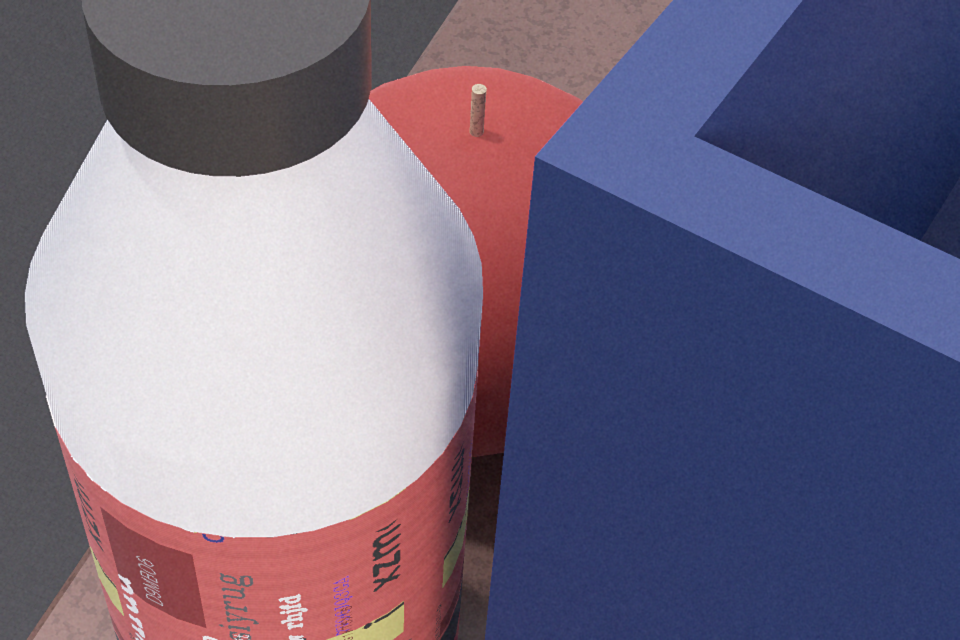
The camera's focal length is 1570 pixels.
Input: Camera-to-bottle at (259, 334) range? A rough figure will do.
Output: 18 cm
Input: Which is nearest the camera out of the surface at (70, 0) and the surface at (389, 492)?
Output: the surface at (389, 492)
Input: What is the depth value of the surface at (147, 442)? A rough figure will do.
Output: 18 cm
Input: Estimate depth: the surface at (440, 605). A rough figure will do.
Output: 24 cm
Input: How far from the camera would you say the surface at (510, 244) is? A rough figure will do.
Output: 27 cm
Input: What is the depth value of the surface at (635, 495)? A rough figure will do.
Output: 16 cm
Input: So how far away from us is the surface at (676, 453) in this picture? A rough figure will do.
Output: 15 cm
